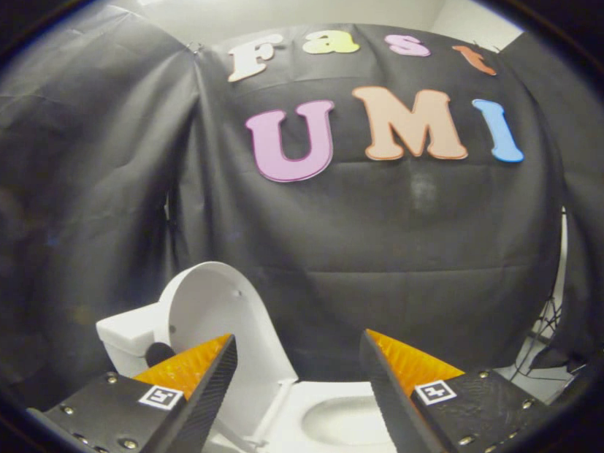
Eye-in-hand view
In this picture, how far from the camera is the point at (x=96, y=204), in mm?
472 mm
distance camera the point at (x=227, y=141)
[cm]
84.7 cm
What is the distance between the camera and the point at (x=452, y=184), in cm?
64.3 cm
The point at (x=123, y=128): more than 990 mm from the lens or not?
no
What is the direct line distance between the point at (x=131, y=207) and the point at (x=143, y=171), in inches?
5.6 in
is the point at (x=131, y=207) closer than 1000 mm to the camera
yes
